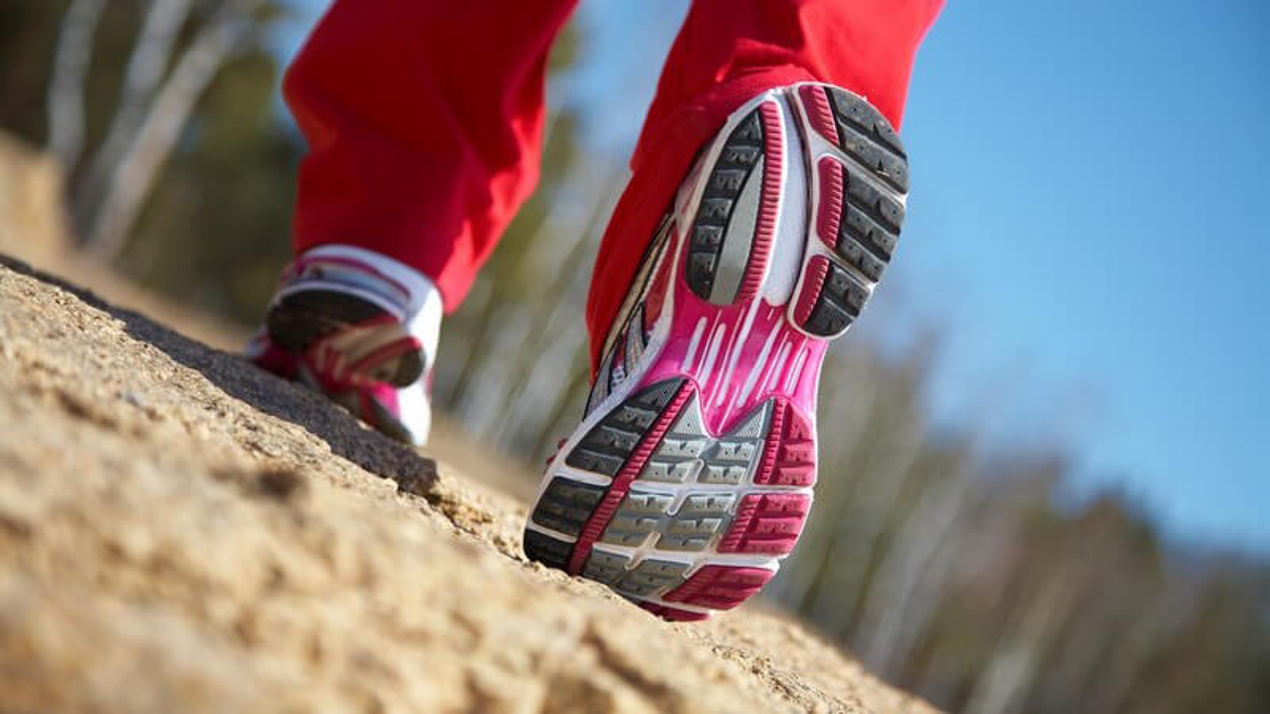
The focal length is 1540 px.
1. Can you see whether the pink and white running shoe @ (724, 360) or the spot at (175, 597) is farther from the camera? Return JSON.
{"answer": "pink and white running shoe @ (724, 360)"}
2. Please determine whether the spot at (762, 533) is closer to the camera than the spot at (384, 211). Return JSON.
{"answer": true}
3. Not the pixel distance, the real one: how far is the spot at (762, 533) from the spot at (683, 513)? In cm, please. Round it. Return JSON.
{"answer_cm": 4}
4. Work out how far the spot at (683, 513) is from the camera's viewpoint. In cm, please. Round it. Return JSON.
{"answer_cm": 65}
